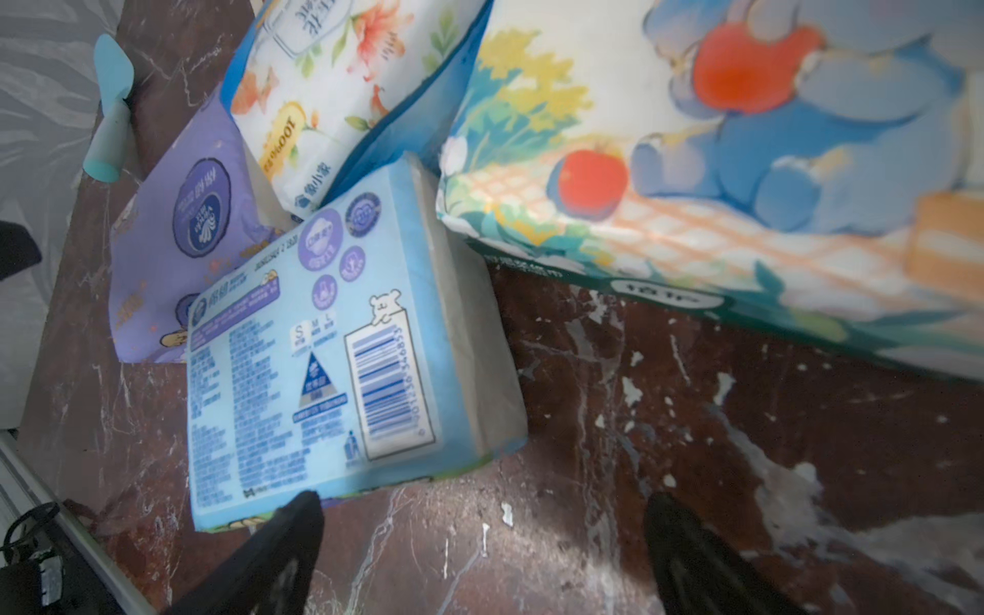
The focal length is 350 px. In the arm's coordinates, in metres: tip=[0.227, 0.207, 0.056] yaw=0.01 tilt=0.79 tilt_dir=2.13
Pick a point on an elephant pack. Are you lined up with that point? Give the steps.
Elephant pack: pixel (745, 159)
Where the gripper would land if lowered vertically: (539, 468)
Offset right in the picture ~ 0.066 m
Offset up in the picture ~ 0.073 m
Picture right, in the arm's axes = (cos(yaw), sin(yaw)) = (cos(0.01), sin(0.01)) = (1.000, 0.010)
Picture up, in the arm's axes = (-sin(yaw), cos(yaw)) = (-0.010, 1.000)
Move = offset right * picture right + offset up * picture up = 0.066 * (1.000, 0.010) + 0.073 * (-0.010, 1.000) = (0.065, 0.074) m
Target = tip + move = (0.227, 0.207) + (0.065, 0.074) = (0.292, 0.281) m
Length of the move = sqrt(0.065**2 + 0.074**2) = 0.098 m
Lined up (within 0.02 m)? 0.098 >= 0.02, so no
